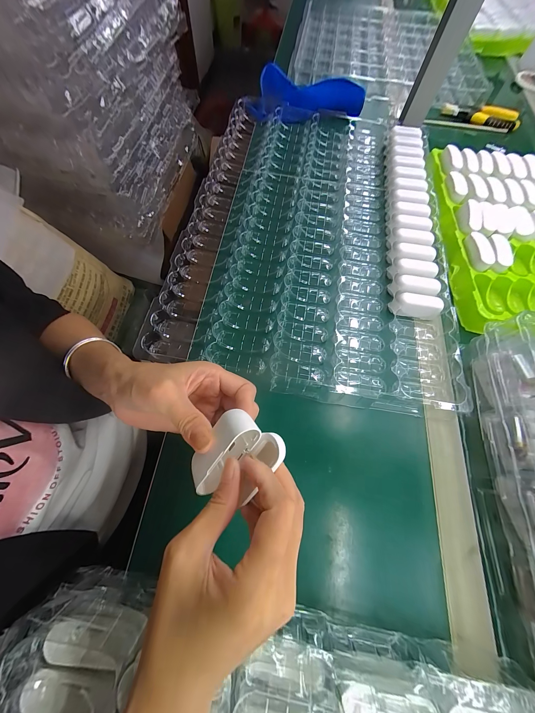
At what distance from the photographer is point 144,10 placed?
0.59 m

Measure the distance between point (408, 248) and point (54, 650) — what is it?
0.56 meters

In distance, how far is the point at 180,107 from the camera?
889 mm

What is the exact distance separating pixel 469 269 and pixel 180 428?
437 mm

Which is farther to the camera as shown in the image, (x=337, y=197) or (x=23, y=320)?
(x=337, y=197)

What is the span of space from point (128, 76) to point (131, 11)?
125 millimetres

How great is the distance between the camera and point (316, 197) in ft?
1.42

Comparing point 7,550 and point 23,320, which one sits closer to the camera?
point 7,550

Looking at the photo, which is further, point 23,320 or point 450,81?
point 450,81

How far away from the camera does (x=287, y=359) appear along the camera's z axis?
0.31 metres

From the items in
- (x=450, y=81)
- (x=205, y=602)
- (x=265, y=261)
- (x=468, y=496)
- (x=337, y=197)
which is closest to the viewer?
(x=205, y=602)

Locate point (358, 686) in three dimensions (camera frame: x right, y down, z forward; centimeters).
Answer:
(6.5, 23.7, 17.6)

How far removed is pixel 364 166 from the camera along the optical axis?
0.46 metres

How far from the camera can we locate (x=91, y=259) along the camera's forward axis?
76.0cm

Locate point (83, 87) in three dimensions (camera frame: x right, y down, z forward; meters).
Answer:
(-0.373, -0.546, 0.497)

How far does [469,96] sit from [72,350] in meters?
0.91

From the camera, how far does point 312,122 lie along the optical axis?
471mm

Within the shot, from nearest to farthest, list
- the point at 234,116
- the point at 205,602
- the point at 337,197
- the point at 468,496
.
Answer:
the point at 205,602 < the point at 468,496 < the point at 337,197 < the point at 234,116

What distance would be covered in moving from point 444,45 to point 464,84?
254 millimetres

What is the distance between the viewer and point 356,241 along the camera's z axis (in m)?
0.39

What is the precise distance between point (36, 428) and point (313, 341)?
0.988 ft

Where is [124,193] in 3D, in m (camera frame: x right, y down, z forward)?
(-0.380, -0.433, 0.649)

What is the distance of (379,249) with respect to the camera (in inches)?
15.10
